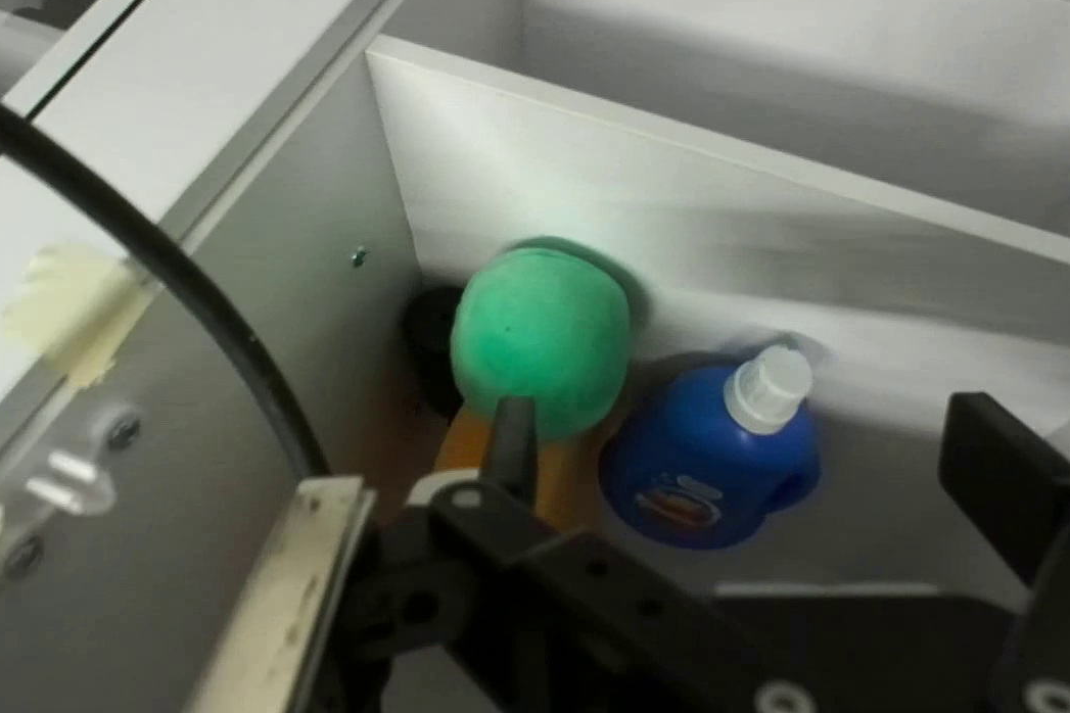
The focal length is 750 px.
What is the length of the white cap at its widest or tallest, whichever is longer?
~3 cm
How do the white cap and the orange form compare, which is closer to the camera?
The white cap
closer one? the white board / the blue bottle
The white board
